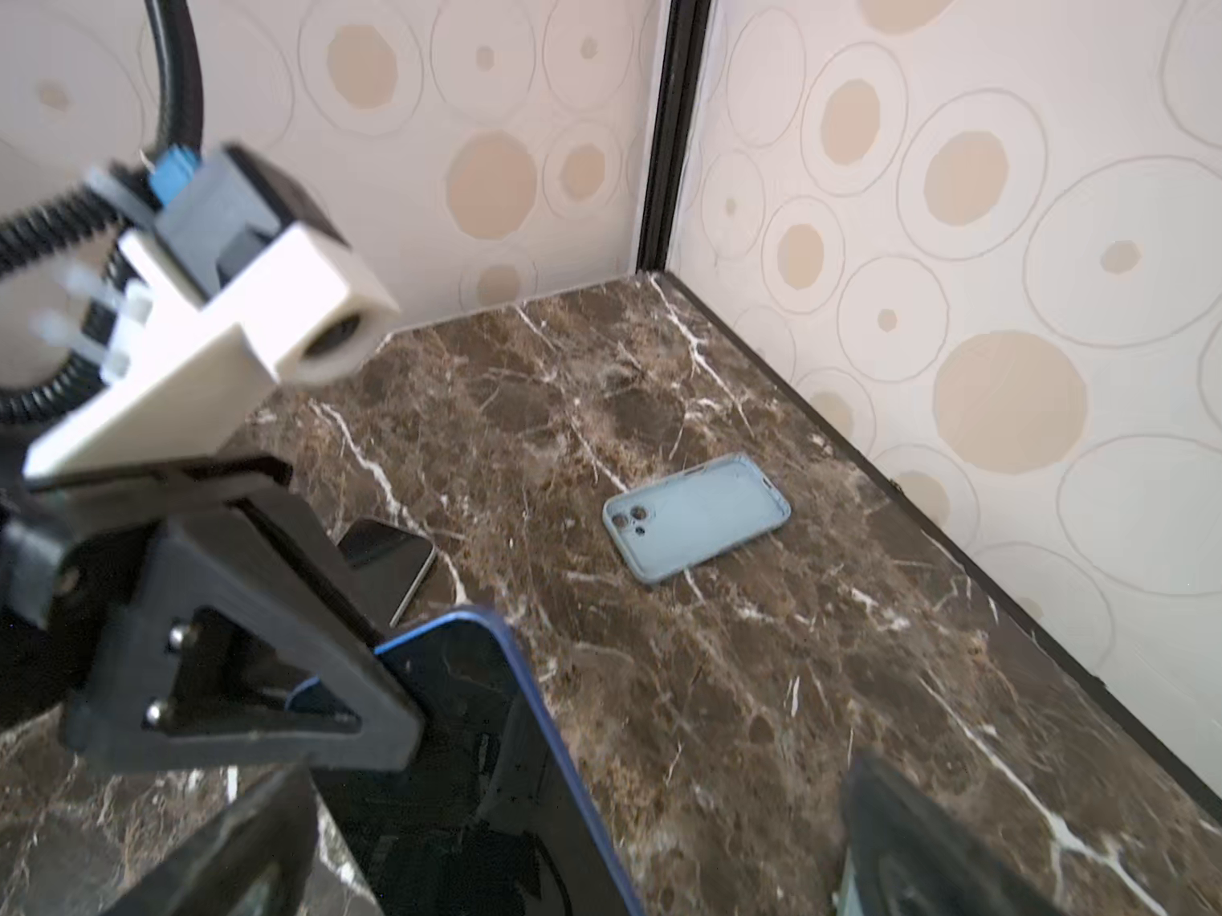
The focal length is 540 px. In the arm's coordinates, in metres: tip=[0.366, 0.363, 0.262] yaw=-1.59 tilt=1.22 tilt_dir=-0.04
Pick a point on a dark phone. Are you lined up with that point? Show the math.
Dark phone: pixel (389, 556)
Spot straight below the gripper: (560, 869)
Error right in the image ≈ -0.126 m
Error up in the image ≈ 0.209 m
Image right, in the arm's axes = (cos(yaw), sin(yaw)) = (cos(-1.59), sin(-1.59)) = (-0.019, -1.000)
Image up, in the arm's axes = (-sin(yaw), cos(yaw)) = (1.000, -0.019)
Move = error right * image right + error up * image up = -0.126 * (-0.019, -1.000) + 0.209 * (1.000, -0.019) = (0.211, 0.122) m
New position = tip + move = (0.366, 0.363) + (0.211, 0.122) = (0.577, 0.485) m
Distance to move = sqrt(0.211^2 + 0.122^2) = 0.244 m
Lined up (within 0.02 m)? 0.244 >= 0.02, so no
